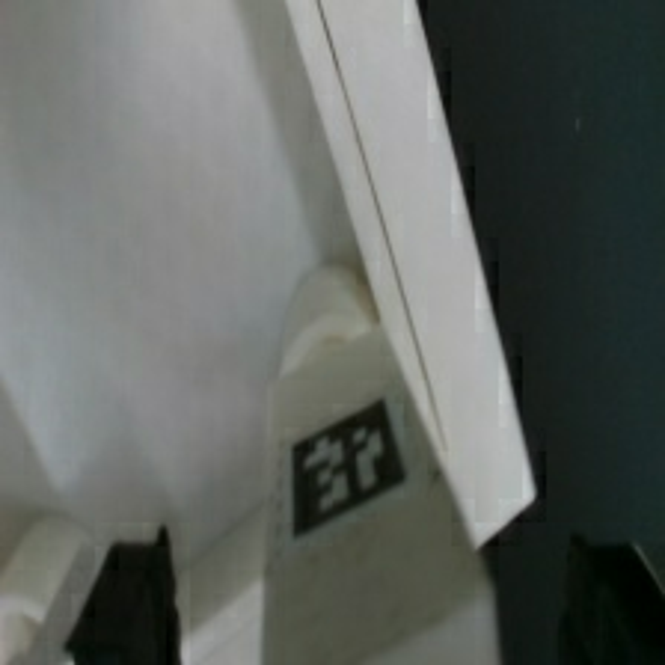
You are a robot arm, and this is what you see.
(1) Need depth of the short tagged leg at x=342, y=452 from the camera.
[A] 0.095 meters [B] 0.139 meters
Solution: [A]
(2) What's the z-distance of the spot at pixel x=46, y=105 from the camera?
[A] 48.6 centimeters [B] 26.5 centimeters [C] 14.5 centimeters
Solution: [C]
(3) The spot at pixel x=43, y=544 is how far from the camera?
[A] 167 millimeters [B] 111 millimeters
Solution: [A]
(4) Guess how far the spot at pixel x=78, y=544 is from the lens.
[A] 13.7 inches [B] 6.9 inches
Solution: [B]
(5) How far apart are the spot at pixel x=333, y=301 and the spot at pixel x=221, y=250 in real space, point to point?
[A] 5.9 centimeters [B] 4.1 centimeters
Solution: [B]
